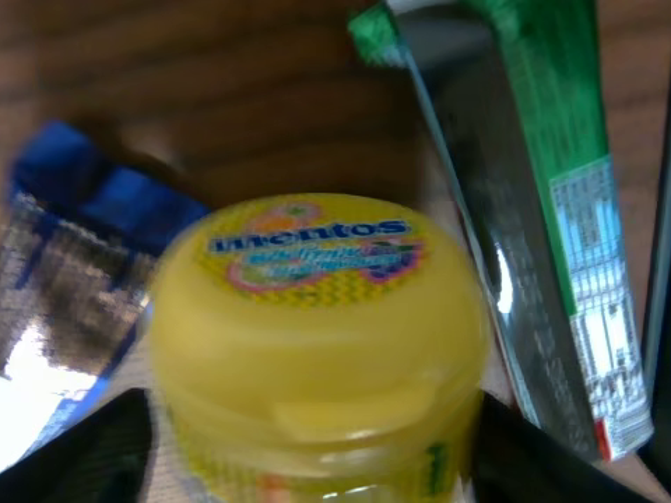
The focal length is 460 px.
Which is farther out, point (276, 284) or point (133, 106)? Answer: point (133, 106)
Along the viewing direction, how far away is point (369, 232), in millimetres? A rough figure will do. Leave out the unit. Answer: 76
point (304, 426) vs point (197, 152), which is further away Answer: point (197, 152)
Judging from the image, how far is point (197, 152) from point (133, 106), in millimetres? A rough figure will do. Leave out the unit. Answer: 15
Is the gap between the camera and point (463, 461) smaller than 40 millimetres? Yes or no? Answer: No.
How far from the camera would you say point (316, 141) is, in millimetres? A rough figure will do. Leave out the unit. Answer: 95
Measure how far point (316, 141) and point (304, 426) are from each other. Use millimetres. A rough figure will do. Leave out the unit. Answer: 59
